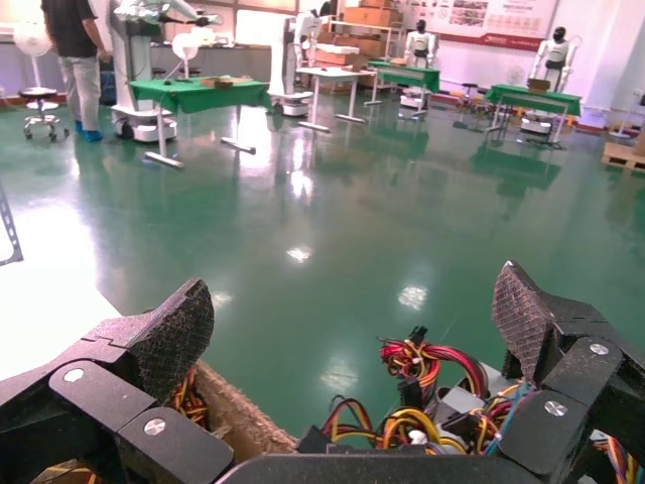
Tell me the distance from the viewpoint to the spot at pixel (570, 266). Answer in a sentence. From the look of it, the spot at pixel (570, 266) is 8.9 feet from the camera.
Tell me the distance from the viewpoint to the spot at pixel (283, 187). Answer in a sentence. From the look of it, the spot at pixel (283, 187) is 11.3 feet from the camera.
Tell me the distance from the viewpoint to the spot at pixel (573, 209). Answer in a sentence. From the look of it, the spot at pixel (573, 209) is 11.7 feet from the camera.
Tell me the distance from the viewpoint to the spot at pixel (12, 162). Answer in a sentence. From the look of it, the spot at pixel (12, 162) is 11.1 feet from the camera.
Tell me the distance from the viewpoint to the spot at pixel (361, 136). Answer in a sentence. From the look of it, the spot at pixel (361, 136) is 16.4 feet from the camera.
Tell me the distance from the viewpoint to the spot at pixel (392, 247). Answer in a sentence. From the look of it, the spot at pixel (392, 247) is 8.9 feet from the camera.
